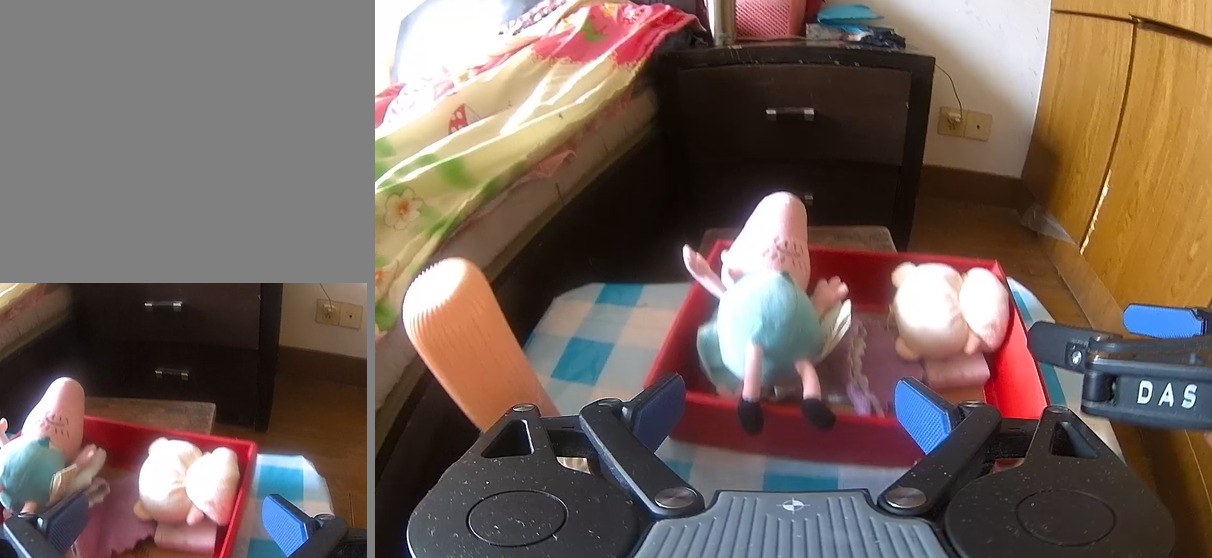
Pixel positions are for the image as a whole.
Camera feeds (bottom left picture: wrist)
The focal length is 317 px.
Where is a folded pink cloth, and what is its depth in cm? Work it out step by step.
Position in the image: (185, 539)
Endpoints: (155, 531), (216, 537)
Size in the image = √((216 − 155)² + (537 − 531)²) = 61 px
Real size ≈ 5.9 cm
Depth = focal length × real size / size in the image = 317 × 5.9 / 61 = 30.7 cm
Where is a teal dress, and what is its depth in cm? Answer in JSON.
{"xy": [33, 465], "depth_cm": 26.9}
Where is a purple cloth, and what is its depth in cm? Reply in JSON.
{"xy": [113, 524], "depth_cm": 30.1}
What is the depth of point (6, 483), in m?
0.26
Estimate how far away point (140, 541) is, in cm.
30.5
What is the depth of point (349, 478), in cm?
69.2
